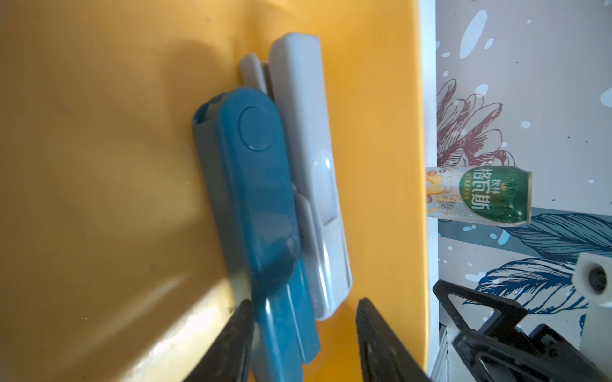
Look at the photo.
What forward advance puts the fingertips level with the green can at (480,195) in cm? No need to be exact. 15
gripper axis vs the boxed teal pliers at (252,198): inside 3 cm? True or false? false
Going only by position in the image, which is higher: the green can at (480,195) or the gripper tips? the green can at (480,195)
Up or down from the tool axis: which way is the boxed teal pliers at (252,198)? up
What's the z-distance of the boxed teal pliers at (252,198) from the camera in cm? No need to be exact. 9
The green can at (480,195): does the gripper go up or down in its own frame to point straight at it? down
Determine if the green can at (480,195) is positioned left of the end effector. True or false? false
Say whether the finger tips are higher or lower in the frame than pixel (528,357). higher
